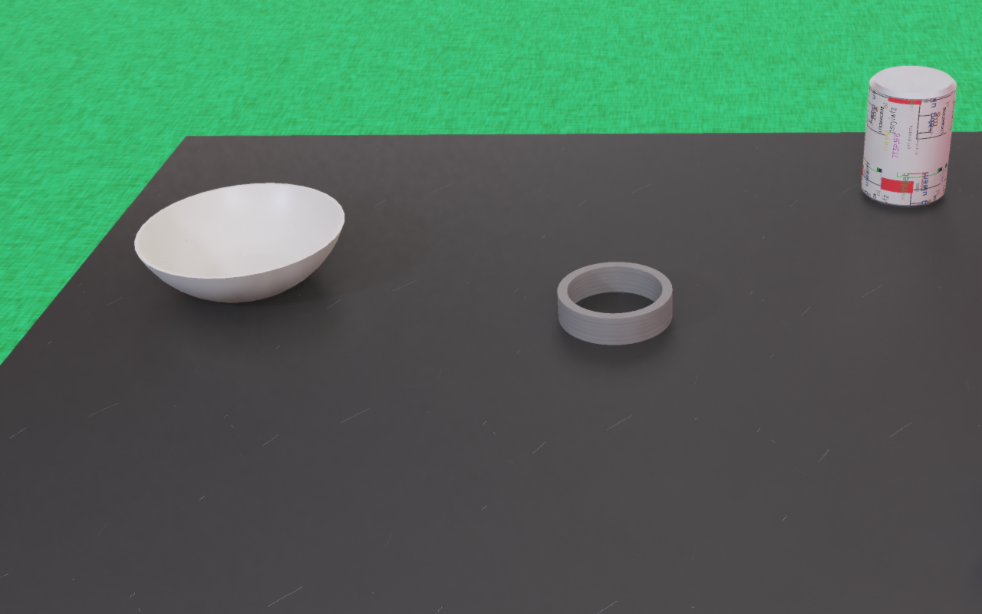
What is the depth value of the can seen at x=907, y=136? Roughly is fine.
4 ft
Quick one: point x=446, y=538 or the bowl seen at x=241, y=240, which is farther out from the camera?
the bowl seen at x=241, y=240
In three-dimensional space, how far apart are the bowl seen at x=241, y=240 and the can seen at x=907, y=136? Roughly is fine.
2 ft
